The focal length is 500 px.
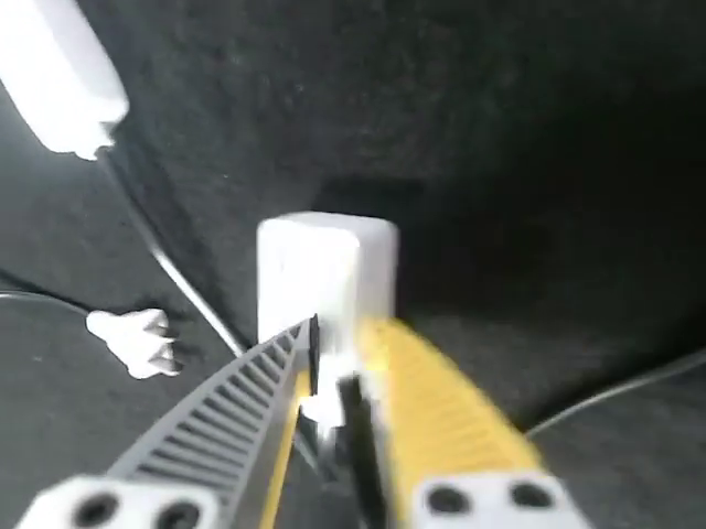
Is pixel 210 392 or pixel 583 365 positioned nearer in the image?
pixel 210 392

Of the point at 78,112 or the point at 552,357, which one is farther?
the point at 78,112

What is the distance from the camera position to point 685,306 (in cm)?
10.4

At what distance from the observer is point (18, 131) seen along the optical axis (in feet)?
0.70

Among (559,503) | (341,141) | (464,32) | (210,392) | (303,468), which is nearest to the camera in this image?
(559,503)

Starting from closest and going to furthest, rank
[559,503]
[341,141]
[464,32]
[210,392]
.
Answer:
[559,503]
[210,392]
[464,32]
[341,141]

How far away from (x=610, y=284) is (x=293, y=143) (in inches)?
3.53

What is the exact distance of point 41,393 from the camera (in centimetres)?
25.1

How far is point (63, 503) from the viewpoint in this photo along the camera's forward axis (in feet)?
0.22

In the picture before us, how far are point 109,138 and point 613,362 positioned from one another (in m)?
0.16

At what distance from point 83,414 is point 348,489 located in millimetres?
143

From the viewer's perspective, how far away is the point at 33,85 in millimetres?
160

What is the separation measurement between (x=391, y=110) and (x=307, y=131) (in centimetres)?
2.6

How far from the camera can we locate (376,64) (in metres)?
0.13

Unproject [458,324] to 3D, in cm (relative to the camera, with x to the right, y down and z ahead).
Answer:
(3.1, 1.7, 13.1)

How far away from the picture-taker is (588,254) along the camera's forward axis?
111mm

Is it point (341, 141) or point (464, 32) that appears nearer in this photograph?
point (464, 32)

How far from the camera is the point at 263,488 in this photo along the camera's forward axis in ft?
0.28

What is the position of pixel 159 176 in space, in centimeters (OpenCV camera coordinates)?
(-6.3, -2.8, 17.6)

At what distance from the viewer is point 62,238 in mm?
212

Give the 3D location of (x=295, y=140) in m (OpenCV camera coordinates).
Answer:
(-0.013, -0.034, 0.145)

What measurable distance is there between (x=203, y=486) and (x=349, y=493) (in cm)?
9.8

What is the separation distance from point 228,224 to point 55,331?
0.405ft
